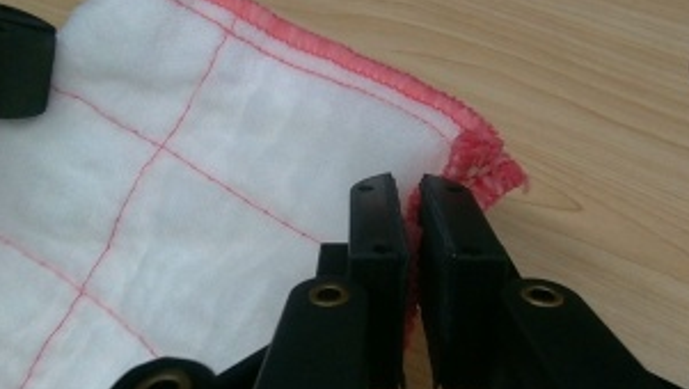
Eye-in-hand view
(1) How much distance separates the camera from the cloth near (x=156, y=220)?
Solution: Depth: 119mm.
(2) Could you estimate how far the spot at pixel (x=516, y=14) is from the camera?
Solution: Somewhere near 251mm.
(3) What's the distance from my viewpoint to the spot at pixel (x=26, y=202)?
Solution: About 125mm.
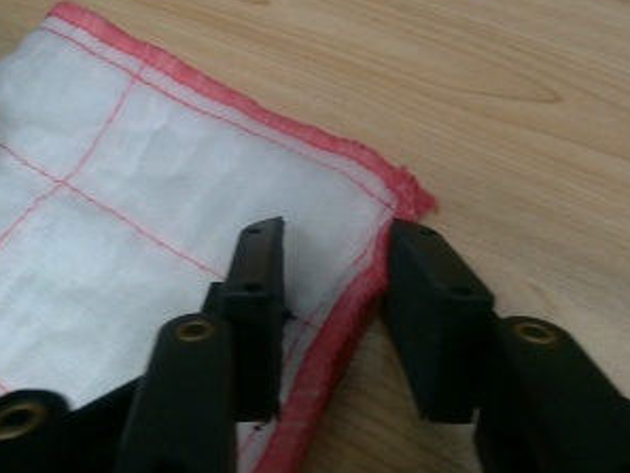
(4) How much distance separates the camera from the cloth near (x=107, y=219)?
Solution: Depth: 107mm.
(5) Could you estimate how far the spot at pixel (x=198, y=325) is from the camera?
Solution: Somewhere near 68mm.
(6) What's the distance from my viewpoint to the spot at pixel (x=206, y=240)?
Solution: About 99mm.
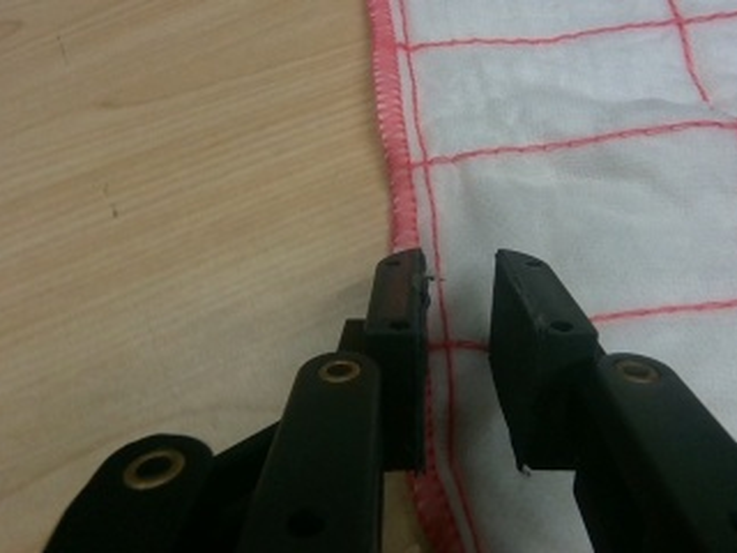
(7) How much distance separates the camera from the cloth near (x=616, y=173)?
Solution: Depth: 125mm.
(8) Could you estimate how far the spot at pixel (x=496, y=399) is from the camera?
Solution: Somewhere near 105mm.
(9) What's the distance from my viewpoint to the hem near (x=397, y=173)?
Solution: About 133mm.
